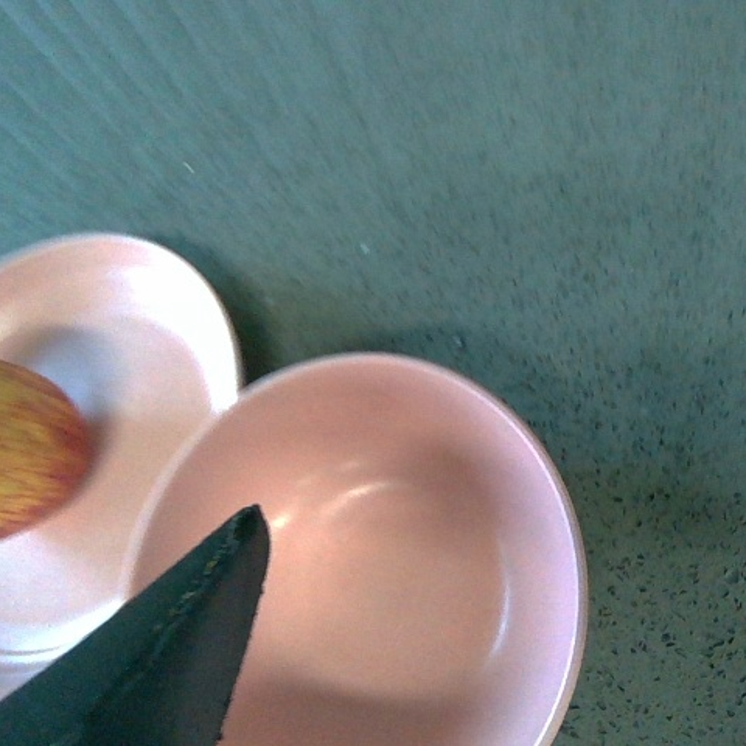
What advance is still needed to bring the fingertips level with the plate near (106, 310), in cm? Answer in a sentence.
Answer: Ignoring sideways offset, the plate near (106, 310) is ahead of the fingertips along the tool axis by 20.1 cm.
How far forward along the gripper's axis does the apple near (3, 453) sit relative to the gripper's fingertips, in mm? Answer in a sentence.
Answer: In the pointing direction, the distance still to close between the jaws and the apple near (3, 453) is 103 mm.
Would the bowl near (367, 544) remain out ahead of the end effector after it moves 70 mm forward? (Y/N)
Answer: Y.
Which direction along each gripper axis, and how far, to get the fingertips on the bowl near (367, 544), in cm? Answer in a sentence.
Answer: The gripper should go 3.7 cm left, 9.8 cm down and 9.2 cm forward.
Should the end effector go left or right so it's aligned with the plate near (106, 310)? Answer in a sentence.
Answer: Horizontally, the plate near (106, 310) is offset from the gripper to the left.
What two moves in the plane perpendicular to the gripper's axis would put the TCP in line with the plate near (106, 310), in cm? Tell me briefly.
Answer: Go 17.5 cm left and 5.1 cm down.
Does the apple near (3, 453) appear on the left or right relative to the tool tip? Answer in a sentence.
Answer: In the photo, the apple near (3, 453) is found to the left of the gripper.
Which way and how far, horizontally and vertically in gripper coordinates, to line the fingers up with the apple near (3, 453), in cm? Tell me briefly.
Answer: Move 16.9 cm left and 6.4 cm down.
